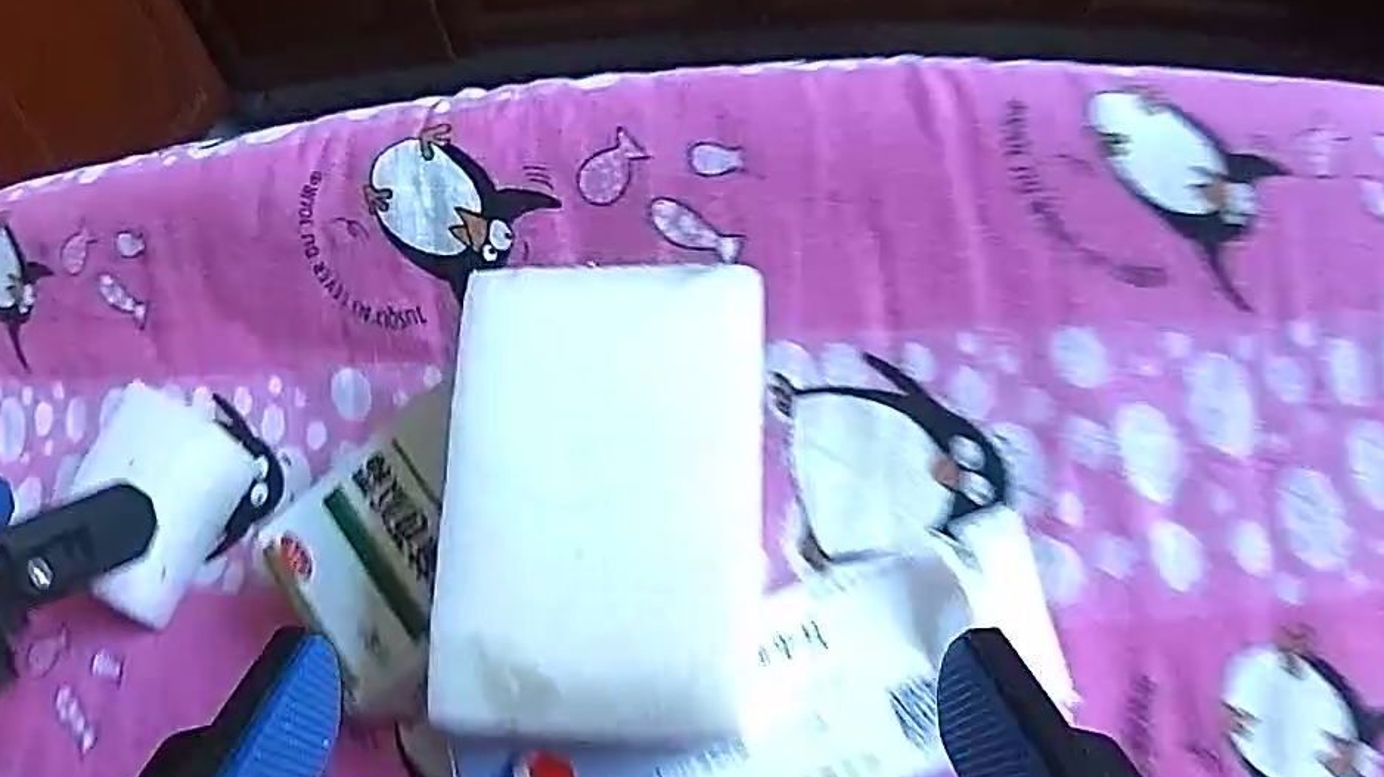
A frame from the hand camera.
> I need the width of the larger white foam block near (x=604, y=459).
[A] 3 centimetres [B] 6 centimetres
B
> how big is the larger white foam block near (x=604, y=459) lengthwise
[A] 9 centimetres [B] 5 centimetres [C] 14 centimetres
A
> i need the depth for the larger white foam block near (x=604, y=459)
[A] 35 centimetres [B] 7 centimetres [C] 16 centimetres
C
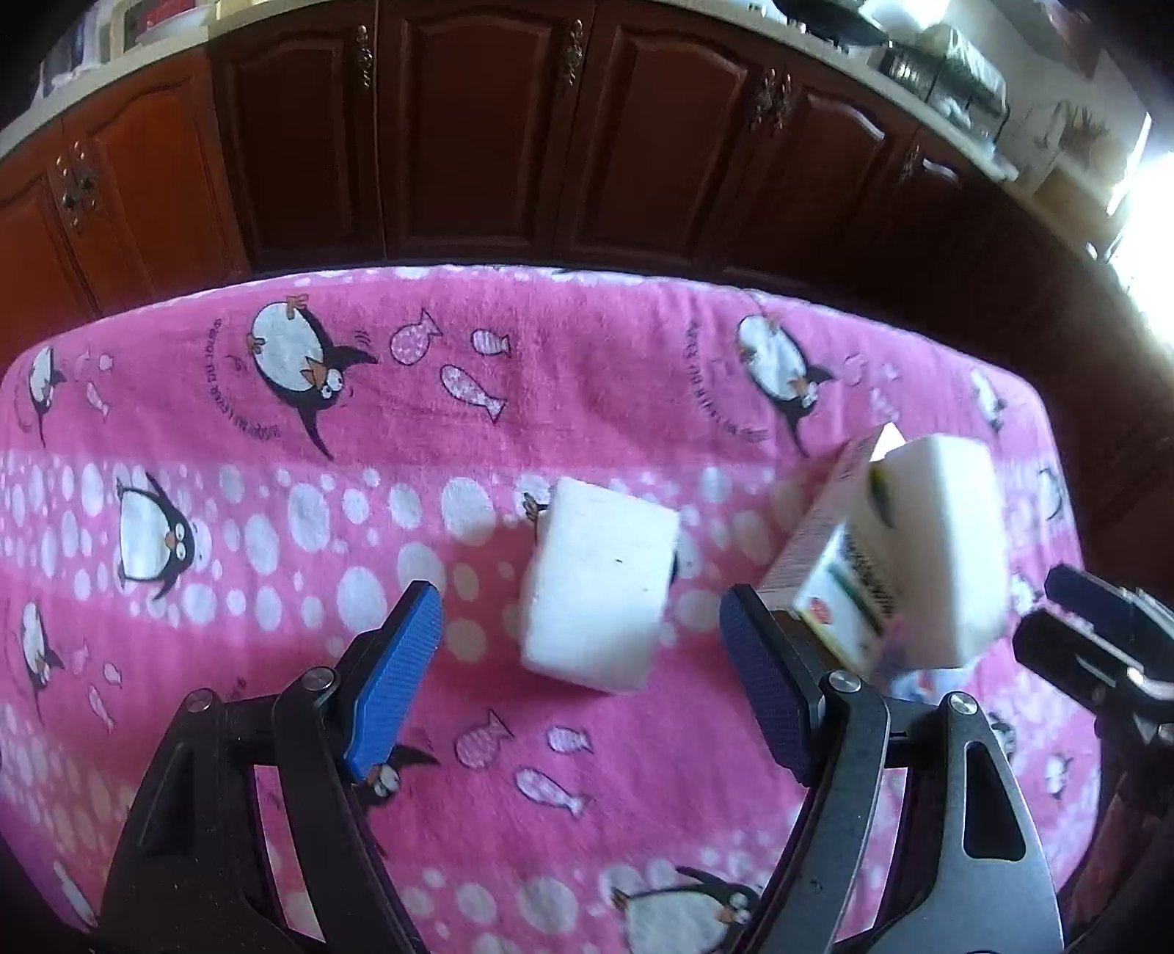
> I need the width of the small white foam block near (x=601, y=568).
[A] 4 centimetres [B] 3 centimetres [C] 6 centimetres [D] 9 centimetres
A
> i need the depth for the pink penguin-print cloth near (x=230, y=475)
[A] 7 centimetres [B] 66 centimetres [C] 30 centimetres [D] 14 centimetres
D
